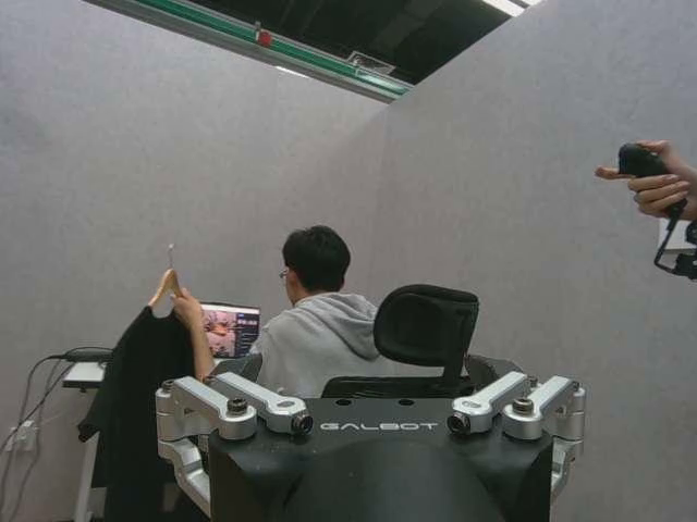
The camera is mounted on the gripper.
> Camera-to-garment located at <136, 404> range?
0.86 meters.
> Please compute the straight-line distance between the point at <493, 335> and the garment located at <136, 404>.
1.07 meters.
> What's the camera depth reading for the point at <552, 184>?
1.15 meters.
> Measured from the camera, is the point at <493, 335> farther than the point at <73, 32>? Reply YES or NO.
NO.
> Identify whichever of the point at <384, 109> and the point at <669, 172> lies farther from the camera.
The point at <384, 109>.
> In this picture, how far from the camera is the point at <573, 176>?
1.09 meters.
